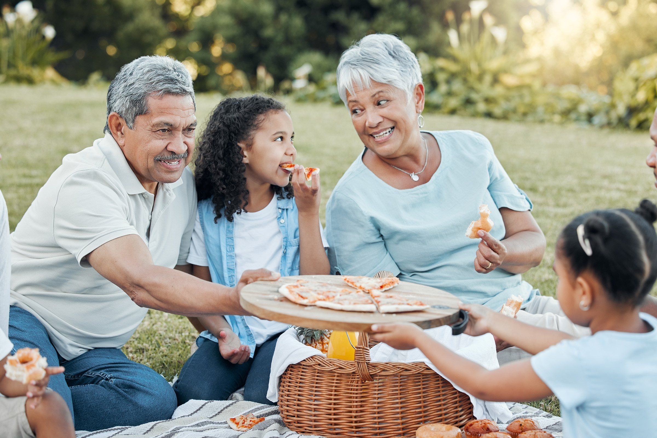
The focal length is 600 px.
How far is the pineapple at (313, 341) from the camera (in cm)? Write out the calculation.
Edge pixels: (294, 327), (330, 334)
Physical size: about 19.9 cm
Size in the image = sqrt((330 - 294)^2 + (334 - 327)^2) = 37 px
Depth = focal length * physical size / size in the image = 600 * 19.9 / 37 = 322.7 cm
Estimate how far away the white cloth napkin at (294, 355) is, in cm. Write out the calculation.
Edge pixels: (267, 398), (318, 349)
Physical size: about 34.7 cm
Size in the image = sqrt((318 - 267)^2 + (398 - 349)^2) = 71 px
Depth = focal length * physical size / size in the image = 600 * 34.7 / 71 = 293.2 cm
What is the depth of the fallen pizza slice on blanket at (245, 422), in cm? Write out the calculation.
Edge pixels: (230, 426), (263, 417)
Physical size: about 16.9 cm
Size in the image = sqrt((263 - 230)^2 + (426 - 417)^2) = 34 px
Depth = focal length * physical size / size in the image = 600 * 16.9 / 34 = 298.2 cm
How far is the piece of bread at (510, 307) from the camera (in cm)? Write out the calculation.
Edge pixels: (519, 295), (507, 316)
Physical size: about 12.3 cm
Size in the image = sqrt((519 - 507)^2 + (316 - 295)^2) = 24 px
Depth = focal length * physical size / size in the image = 600 * 12.3 / 24 = 307.5 cm
